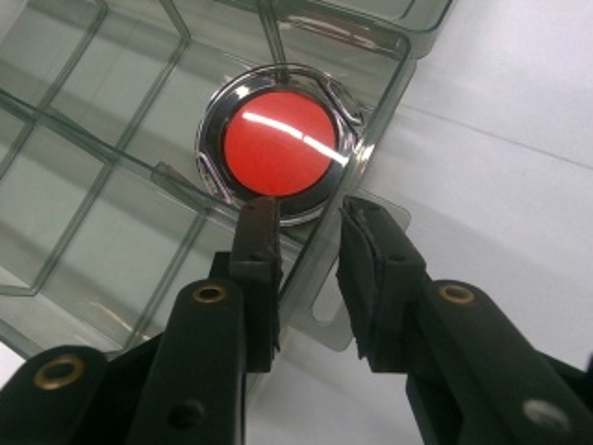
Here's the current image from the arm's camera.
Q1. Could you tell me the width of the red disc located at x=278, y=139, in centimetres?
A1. 3.9 centimetres.

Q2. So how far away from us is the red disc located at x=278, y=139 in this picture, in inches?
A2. 5.6 inches.

